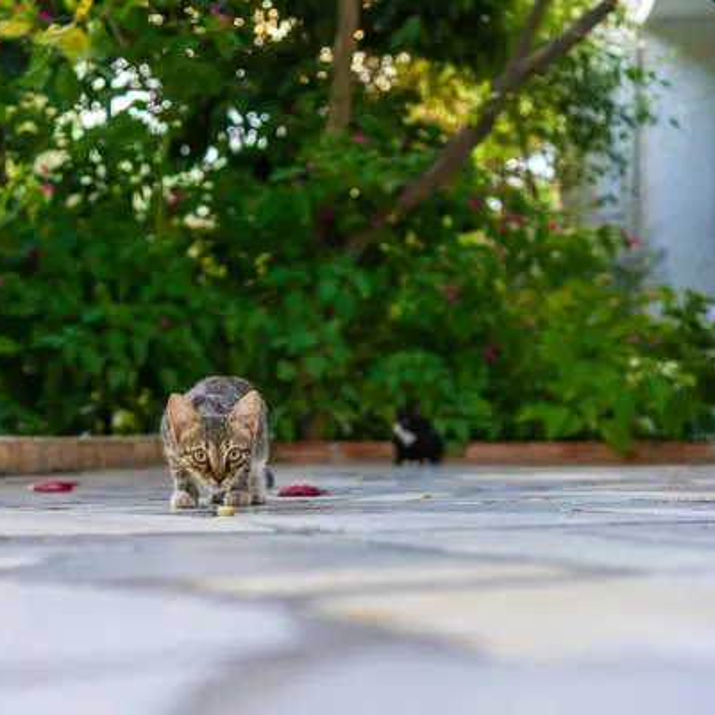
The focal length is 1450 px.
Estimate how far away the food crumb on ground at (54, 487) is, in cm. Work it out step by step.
Edges: (31, 487), (76, 485)
Actual span ≈ 14.2 cm
Span in the image = √((76 − 31)² + (487 − 485)²) = 45 px
Depth = focal length × actual span / span in the image = 1450 × 14.2 / 45 = 457.6 cm
